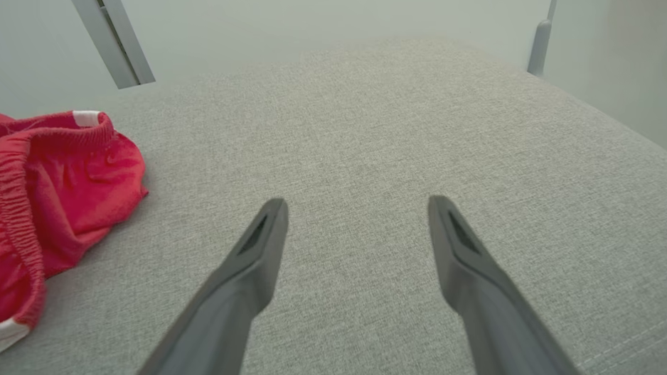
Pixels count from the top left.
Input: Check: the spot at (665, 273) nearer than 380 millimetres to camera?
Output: yes
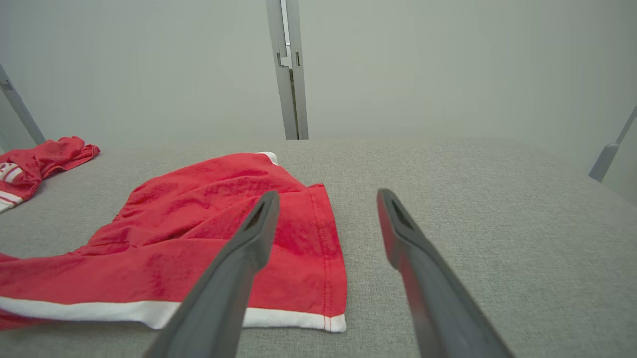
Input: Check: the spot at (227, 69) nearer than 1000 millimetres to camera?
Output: yes
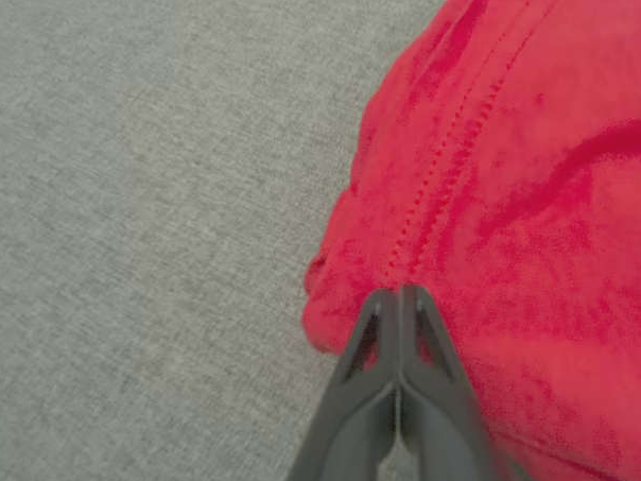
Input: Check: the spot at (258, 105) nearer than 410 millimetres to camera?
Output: yes
